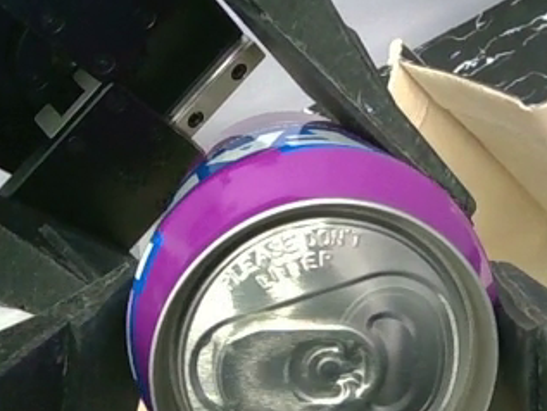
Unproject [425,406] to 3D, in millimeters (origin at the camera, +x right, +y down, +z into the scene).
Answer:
(25, 34, 112)

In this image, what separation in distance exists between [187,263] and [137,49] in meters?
0.087

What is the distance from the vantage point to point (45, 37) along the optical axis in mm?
161

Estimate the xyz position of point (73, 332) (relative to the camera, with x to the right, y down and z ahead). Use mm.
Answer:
(-30, 19, 106)

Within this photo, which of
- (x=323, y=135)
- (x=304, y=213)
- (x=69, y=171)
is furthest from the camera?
(x=69, y=171)

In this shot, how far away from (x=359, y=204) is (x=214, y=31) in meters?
0.106

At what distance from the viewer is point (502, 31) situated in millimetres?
650

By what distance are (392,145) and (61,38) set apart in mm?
82

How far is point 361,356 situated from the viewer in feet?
0.360

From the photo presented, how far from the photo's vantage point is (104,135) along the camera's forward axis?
190 mm

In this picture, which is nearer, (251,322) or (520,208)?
(251,322)

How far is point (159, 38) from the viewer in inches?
7.19

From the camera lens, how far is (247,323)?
110 mm

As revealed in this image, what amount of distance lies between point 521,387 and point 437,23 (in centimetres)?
64.1

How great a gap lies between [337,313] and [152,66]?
0.105 meters

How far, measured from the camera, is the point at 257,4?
0.505 feet

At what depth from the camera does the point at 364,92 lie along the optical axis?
0.160 m

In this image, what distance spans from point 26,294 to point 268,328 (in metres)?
0.076

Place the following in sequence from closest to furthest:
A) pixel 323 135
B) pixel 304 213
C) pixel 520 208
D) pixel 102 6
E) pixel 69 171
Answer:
pixel 304 213
pixel 323 135
pixel 102 6
pixel 69 171
pixel 520 208

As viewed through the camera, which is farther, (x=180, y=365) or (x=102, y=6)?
(x=102, y=6)

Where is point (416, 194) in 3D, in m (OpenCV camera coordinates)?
(0.025, -0.002, 0.117)

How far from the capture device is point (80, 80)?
18.3cm
